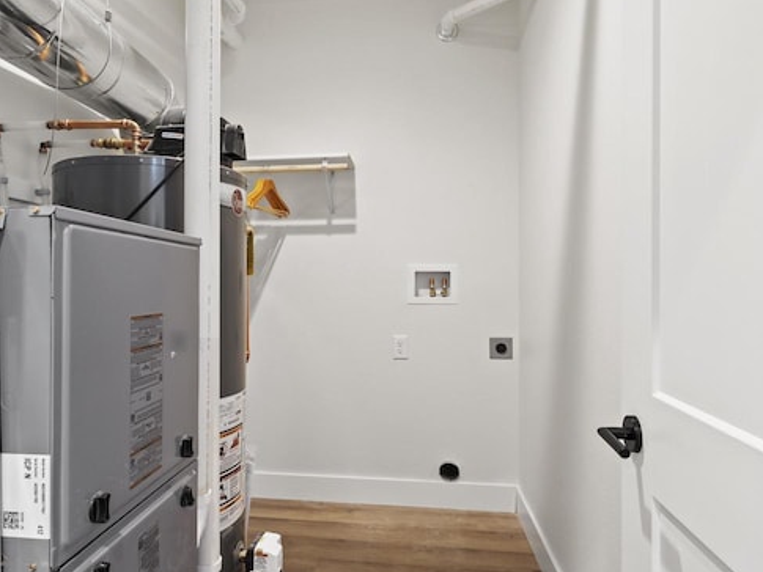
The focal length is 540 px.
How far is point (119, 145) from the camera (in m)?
1.722
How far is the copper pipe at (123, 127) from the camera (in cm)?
163.2
